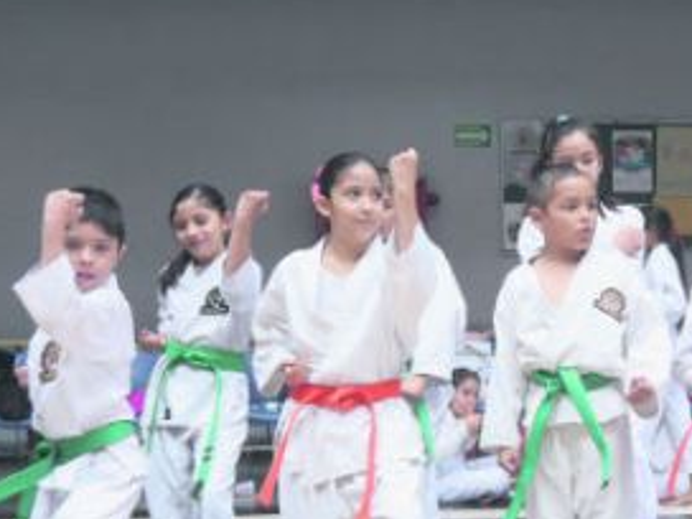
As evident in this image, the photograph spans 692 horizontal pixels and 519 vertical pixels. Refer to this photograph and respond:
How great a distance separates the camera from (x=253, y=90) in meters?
9.22

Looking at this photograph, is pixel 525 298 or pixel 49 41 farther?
pixel 49 41

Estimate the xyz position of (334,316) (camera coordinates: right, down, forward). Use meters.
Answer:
(-0.03, 0.14, 3.10)

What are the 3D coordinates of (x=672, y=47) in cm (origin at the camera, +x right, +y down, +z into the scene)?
(240, -157, 894)

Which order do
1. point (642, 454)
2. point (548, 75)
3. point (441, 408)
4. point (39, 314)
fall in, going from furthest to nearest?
1. point (548, 75)
2. point (441, 408)
3. point (642, 454)
4. point (39, 314)

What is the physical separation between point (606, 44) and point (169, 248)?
3522 mm

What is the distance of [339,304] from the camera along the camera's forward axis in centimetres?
310

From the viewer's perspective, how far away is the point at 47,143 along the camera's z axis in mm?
9358

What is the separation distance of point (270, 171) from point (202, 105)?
0.68 metres

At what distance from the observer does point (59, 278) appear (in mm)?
2881

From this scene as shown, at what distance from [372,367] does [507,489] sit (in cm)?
337

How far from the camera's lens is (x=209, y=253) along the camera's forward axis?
13.1 ft

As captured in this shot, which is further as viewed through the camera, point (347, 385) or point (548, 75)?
point (548, 75)

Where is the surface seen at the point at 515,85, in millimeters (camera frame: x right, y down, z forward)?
(1244, -1277, 9044)

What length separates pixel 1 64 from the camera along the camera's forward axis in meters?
9.43

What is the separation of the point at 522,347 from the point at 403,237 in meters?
0.46

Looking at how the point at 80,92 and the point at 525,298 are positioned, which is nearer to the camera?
the point at 525,298

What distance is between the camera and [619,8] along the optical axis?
29.5 ft

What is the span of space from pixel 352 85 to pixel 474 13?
103 centimetres

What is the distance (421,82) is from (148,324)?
266 cm

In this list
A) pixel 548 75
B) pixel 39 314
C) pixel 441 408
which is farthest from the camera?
pixel 548 75

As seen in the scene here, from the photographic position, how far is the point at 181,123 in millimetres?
9263

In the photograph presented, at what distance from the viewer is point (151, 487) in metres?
3.87
